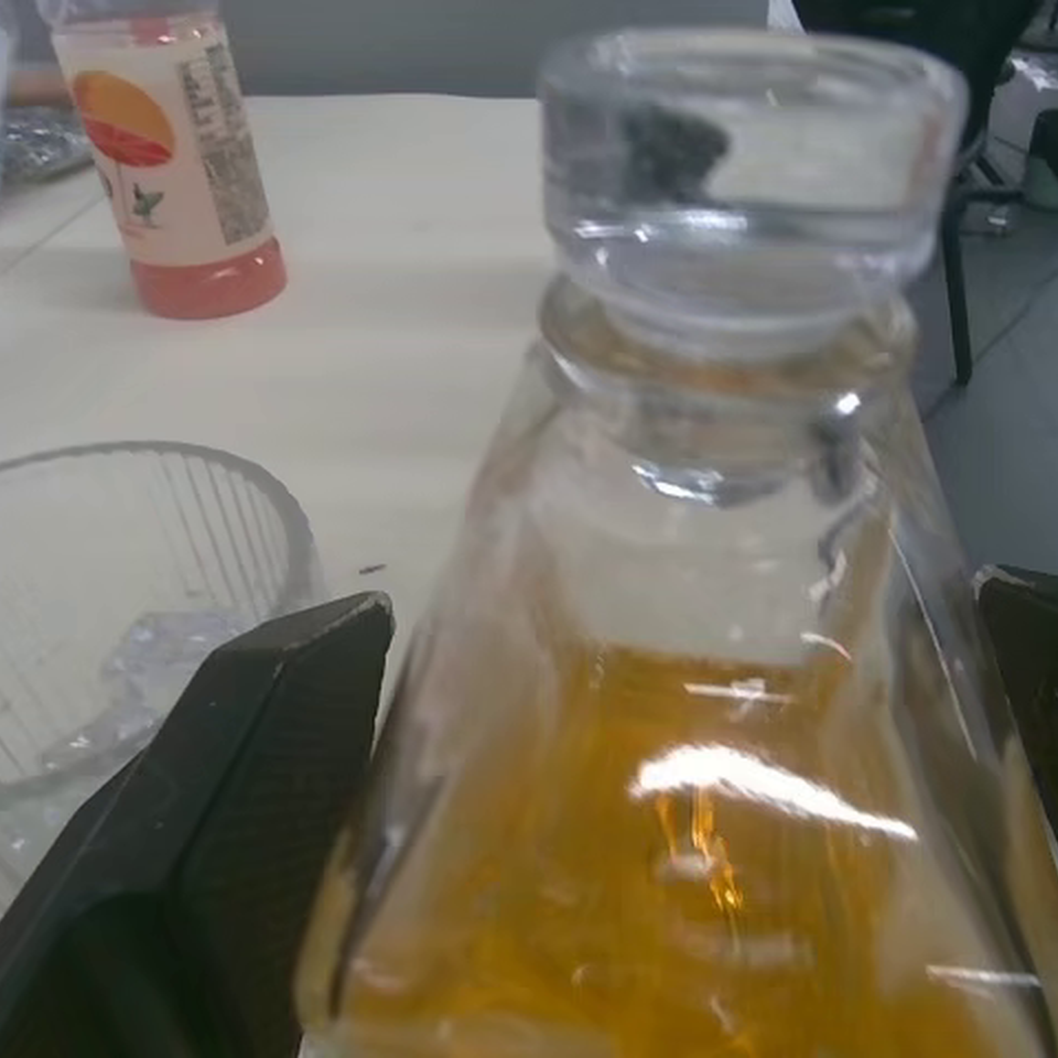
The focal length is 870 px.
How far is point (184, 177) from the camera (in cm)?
33.9
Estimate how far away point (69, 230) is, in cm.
44.0
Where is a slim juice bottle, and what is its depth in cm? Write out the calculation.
Pixel: (186, 159)
Edge pixels: (97, 171), (247, 126)
Size in pixels = √((247 - 97)² + (171 - 126)²) = 157 px
True size ≈ 6.0 cm
Distance = focal length · true size / size in pixels = 870 · 6.0 / 157 = 33.2 cm
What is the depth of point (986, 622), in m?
0.092
